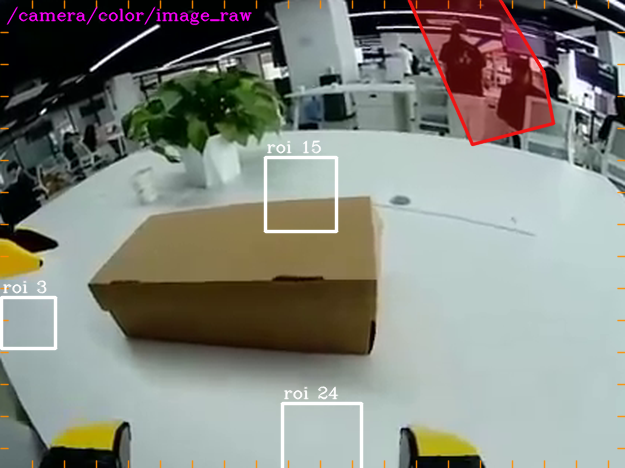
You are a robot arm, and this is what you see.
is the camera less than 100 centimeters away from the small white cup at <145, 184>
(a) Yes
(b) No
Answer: a
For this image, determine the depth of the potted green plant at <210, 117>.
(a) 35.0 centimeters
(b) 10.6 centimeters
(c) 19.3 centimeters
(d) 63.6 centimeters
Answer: d
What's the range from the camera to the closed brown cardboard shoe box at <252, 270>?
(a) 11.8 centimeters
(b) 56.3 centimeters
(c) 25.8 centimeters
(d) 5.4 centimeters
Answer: c
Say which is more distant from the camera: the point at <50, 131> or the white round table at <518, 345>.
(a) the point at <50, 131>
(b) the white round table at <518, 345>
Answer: a
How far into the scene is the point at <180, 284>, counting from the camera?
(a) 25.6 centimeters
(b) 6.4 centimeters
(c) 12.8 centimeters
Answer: a
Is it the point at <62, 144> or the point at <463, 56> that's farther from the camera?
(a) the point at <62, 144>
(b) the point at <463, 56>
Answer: a
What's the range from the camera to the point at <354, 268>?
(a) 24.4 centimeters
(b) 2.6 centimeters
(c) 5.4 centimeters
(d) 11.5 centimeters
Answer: a
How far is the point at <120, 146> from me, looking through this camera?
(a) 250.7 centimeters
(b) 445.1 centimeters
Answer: b
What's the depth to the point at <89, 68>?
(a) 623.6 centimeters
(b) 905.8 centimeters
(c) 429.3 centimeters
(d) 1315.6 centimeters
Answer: c
